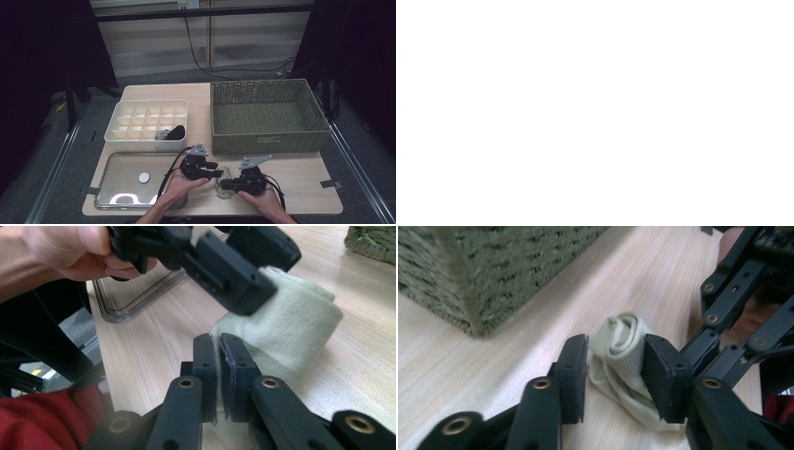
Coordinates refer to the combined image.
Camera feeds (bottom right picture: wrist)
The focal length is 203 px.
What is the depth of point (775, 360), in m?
0.34
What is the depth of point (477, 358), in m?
0.12
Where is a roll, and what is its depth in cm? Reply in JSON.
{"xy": [622, 338], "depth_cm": 9.9}
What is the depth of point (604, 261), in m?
0.21
